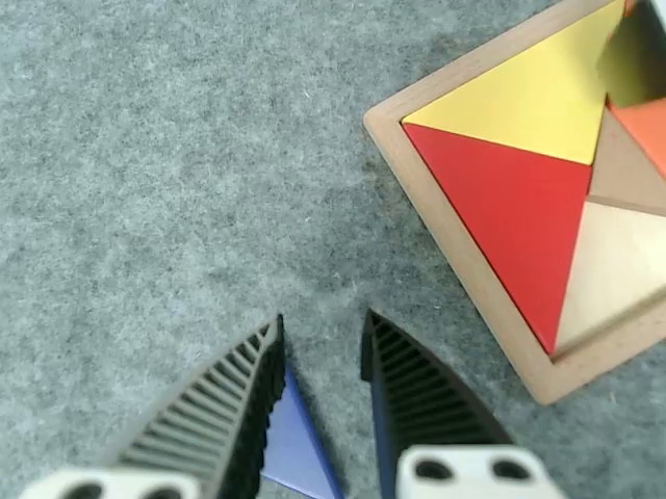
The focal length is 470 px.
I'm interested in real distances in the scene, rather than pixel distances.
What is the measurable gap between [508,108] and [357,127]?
5.9cm

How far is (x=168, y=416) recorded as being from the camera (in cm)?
8.8

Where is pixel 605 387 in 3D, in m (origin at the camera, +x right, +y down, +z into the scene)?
(0.101, 0.050, 0.170)

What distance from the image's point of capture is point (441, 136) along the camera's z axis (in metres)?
0.185

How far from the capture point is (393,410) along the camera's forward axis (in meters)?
0.094

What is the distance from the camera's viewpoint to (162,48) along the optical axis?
0.211m

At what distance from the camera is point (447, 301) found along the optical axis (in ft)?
0.591

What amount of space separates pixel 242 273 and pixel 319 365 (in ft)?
0.153

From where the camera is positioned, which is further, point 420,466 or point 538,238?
point 538,238

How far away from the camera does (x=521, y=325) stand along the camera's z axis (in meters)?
0.170

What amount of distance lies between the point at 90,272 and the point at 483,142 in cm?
16.5

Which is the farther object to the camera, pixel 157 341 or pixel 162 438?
pixel 157 341

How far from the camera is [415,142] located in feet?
0.613

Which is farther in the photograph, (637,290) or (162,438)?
(637,290)

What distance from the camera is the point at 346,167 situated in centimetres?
19.3

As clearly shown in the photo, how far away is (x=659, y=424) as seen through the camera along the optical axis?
0.548 ft

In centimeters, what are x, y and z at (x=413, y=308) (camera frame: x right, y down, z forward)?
(3.5, 2.4, 18.0)

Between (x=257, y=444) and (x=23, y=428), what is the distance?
142mm

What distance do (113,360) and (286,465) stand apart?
0.079m

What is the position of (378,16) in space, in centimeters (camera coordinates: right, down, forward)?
(2.4, -9.9, 20.4)

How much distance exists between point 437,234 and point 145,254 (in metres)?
0.117
